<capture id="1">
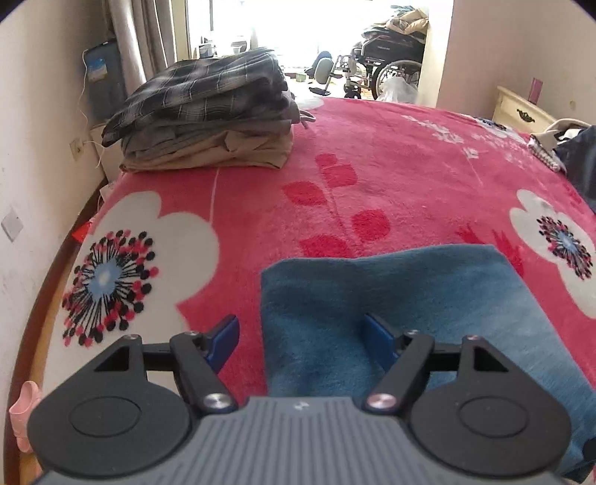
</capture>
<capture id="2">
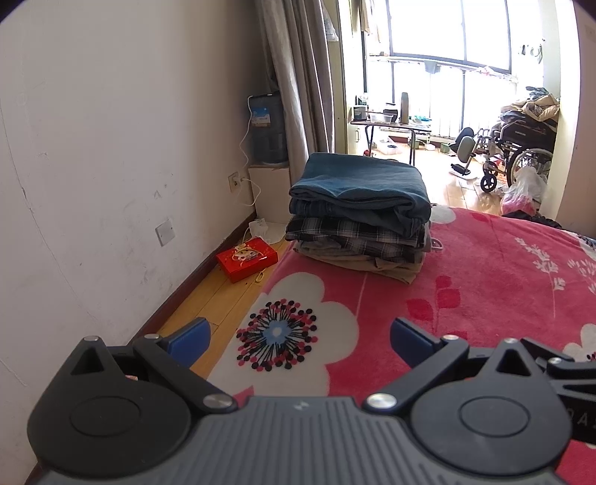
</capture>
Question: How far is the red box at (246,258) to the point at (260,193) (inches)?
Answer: ~16.7 in

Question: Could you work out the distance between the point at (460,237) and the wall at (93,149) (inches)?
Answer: ~41.5 in

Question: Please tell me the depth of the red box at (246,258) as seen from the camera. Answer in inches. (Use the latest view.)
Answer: ~51.1 in

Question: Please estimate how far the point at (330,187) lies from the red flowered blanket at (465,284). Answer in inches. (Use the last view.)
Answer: ~12.7 in

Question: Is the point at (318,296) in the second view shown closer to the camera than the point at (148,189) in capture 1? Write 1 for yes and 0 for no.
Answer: 0

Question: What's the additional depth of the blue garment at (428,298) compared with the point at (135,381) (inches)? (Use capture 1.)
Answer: ~4.1 in

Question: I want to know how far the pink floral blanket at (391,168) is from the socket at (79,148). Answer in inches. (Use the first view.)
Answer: ~49.8 in

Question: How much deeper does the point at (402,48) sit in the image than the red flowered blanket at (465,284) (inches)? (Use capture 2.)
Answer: ~93.0 in

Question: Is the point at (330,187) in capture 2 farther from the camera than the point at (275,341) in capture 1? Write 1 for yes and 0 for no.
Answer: 1

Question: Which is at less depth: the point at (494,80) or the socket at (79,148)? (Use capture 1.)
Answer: the socket at (79,148)

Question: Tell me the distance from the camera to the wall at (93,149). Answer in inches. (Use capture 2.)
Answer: ~25.3 in

